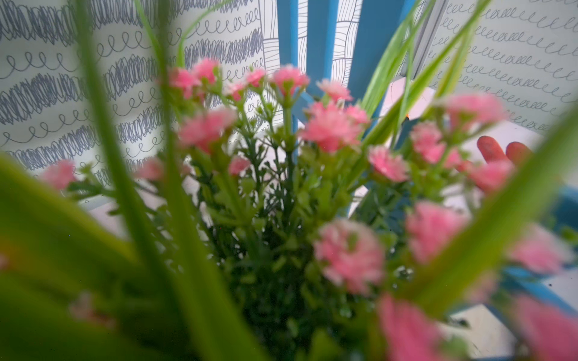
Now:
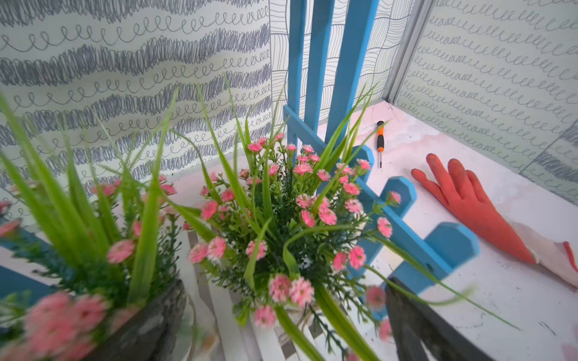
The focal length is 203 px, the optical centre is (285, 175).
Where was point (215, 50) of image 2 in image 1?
[181, 8]
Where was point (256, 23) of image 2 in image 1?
out of view
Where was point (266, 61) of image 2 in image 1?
[255, 25]
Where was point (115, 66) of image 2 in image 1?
[33, 32]
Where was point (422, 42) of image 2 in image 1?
[452, 0]
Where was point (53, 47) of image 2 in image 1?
out of view
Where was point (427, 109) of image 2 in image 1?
[459, 84]
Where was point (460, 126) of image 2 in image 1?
[504, 102]
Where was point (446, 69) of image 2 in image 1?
[486, 29]
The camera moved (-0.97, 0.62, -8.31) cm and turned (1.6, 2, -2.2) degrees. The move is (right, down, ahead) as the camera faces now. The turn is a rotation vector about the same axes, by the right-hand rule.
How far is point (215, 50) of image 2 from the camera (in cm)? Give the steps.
In image 1: (181, 8)
Lens distortion: small, but non-square pixels can throw off triangulation
Depth by eye ≈ 31.0 cm
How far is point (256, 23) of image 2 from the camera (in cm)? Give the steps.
In image 1: out of view, so can't triangulate
Depth by eye ≈ 31.9 cm
